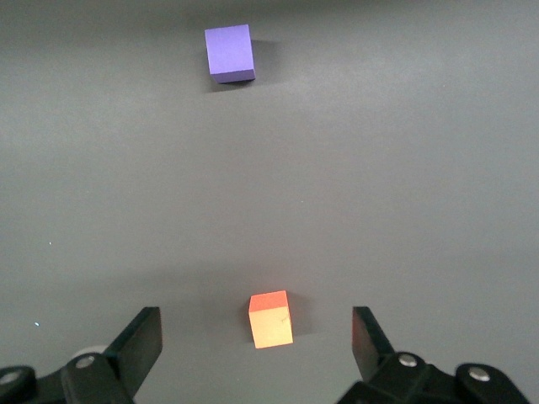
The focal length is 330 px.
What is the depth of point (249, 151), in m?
0.526
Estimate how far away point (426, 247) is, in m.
0.548
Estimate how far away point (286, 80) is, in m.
0.509
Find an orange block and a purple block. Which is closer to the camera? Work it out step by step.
Orange block: pixel (271, 320), depth ≈ 50.6 cm
Purple block: pixel (229, 52), depth ≈ 45.2 cm
Compare the depths: 45.2 < 50.6
Closer to the camera: purple block
